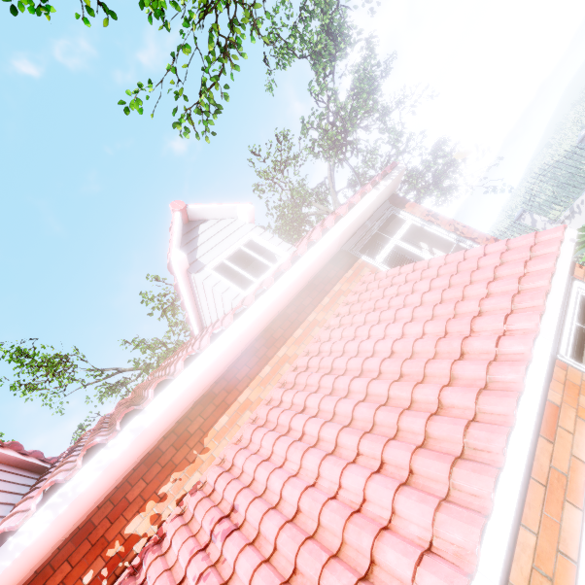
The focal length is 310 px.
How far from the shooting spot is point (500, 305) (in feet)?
11.1

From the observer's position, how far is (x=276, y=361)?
5.06 meters

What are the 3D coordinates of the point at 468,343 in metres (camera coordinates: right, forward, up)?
(1.77, 3.17, -0.52)

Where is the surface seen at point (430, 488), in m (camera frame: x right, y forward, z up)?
(1.01, 2.28, -1.44)

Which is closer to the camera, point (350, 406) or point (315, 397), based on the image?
point (350, 406)

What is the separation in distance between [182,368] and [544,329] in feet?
13.4

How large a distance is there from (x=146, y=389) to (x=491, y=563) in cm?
458

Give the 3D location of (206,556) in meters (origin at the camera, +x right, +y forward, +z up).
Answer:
(-0.83, 2.92, -2.53)

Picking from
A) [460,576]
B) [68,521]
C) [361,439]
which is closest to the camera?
[460,576]

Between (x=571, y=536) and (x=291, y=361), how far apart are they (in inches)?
140

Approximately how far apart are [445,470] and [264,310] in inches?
129

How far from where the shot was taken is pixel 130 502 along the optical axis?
3738 millimetres

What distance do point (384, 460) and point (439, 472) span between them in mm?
503

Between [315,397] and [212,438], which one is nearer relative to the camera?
[315,397]

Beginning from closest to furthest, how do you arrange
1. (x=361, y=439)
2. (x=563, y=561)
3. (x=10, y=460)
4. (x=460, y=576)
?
(x=460, y=576) < (x=563, y=561) < (x=361, y=439) < (x=10, y=460)

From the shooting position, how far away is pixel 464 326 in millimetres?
3426

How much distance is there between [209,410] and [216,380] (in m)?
0.46

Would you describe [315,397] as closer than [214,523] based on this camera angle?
No

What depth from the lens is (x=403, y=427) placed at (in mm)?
2826

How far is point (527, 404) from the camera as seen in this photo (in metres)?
2.45

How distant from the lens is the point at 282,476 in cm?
313

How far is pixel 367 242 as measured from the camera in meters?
7.32

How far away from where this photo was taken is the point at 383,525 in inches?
88.2
